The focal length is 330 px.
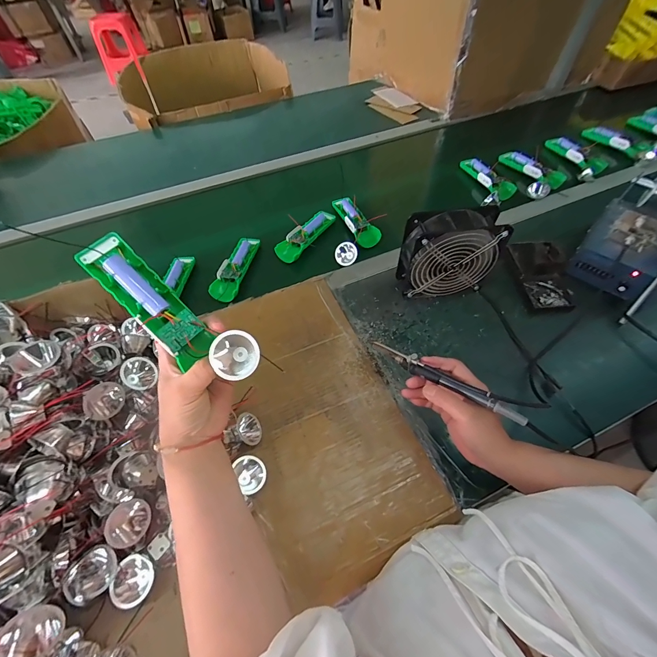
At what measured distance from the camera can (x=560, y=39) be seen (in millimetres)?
607

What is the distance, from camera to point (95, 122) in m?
1.741

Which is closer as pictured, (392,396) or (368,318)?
(392,396)

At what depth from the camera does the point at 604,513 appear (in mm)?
248

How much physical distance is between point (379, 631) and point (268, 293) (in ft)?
1.534

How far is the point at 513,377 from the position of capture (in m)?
0.489

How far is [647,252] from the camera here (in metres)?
0.483

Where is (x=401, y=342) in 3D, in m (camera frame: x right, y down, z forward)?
(0.121, 0.024, 0.537)

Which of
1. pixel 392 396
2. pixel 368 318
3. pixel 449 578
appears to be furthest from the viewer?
pixel 368 318

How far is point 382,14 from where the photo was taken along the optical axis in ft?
2.616

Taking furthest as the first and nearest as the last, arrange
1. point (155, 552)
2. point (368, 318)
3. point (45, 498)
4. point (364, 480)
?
point (368, 318) → point (364, 480) → point (155, 552) → point (45, 498)

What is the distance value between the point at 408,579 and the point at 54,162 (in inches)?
44.11

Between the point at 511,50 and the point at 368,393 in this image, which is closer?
the point at 368,393

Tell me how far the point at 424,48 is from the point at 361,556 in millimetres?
977

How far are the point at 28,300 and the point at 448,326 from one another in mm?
605

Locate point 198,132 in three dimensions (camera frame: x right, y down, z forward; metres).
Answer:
(-0.375, -0.564, 0.943)

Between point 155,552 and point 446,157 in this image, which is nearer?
point 155,552

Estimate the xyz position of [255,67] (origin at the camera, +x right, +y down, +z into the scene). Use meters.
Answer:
(-0.259, -0.930, 1.165)

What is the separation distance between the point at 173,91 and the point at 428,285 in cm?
124.3

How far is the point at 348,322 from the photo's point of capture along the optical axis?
1.821 ft

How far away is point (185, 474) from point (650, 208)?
73.0 centimetres

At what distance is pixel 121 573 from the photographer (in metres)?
0.334

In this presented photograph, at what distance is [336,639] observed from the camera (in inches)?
8.60
